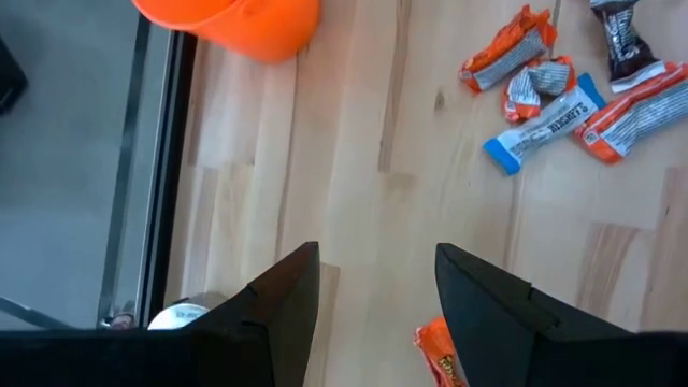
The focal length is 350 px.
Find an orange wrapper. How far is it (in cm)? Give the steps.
Pixel: (527, 37)
Edge pixels: (496, 35), (523, 64)
Apparent span = √((523 − 496)² + (64 − 35)²) = 40 px
Physical span ≈ 3.1 cm
Depth = focal length × physical span ÷ apparent span = 350 × 3.1 ÷ 40 = 27.1 cm
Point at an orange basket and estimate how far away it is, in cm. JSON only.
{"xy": [263, 28], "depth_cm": 28.2}
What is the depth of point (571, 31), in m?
0.276
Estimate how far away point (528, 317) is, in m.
0.062
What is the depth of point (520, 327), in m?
0.063
